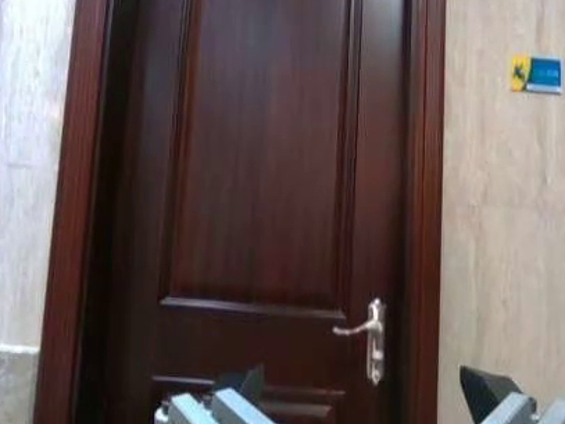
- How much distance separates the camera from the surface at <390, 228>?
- The scene depth at the surface at <390, 228> is 40.2 inches.
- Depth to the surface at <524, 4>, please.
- In camera coordinates, the surface at <524, 4> has a depth of 38.2 inches.
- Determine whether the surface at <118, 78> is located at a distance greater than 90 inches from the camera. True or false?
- False
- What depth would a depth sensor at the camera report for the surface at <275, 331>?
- The z-distance from the camera to the surface at <275, 331> is 40.3 inches.
